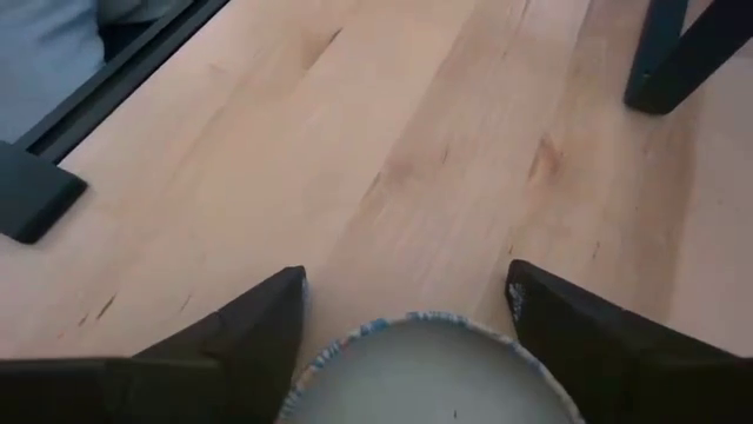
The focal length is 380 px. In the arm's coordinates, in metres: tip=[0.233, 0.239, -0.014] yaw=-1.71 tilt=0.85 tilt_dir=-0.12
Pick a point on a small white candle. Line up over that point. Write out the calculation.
Small white candle: pixel (430, 371)
Going straight down, the gripper lands at: (409, 279)
Error right in the image ~ 0.001 m
Error up in the image ~ -0.028 m
Image right, in the arm's axes = (cos(yaw), sin(yaw)) = (cos(-1.71), sin(-1.71)) = (-0.139, -0.990)
Image up, in the arm's axes = (-sin(yaw), cos(yaw)) = (0.990, -0.139)
Move = error right * image right + error up * image up = 0.001 * (-0.139, -0.990) + (-0.028) * (0.990, -0.139) = (-0.028, 0.003) m
Target = tip + move = (0.233, 0.239) + (-0.028, 0.003) = (0.205, 0.242) m
Distance to move = sqrt((-0.028)**2 + 0.003**2) = 0.028 m
Lined up before the move (within 0.02 m)? 0.028 >= 0.02, so no
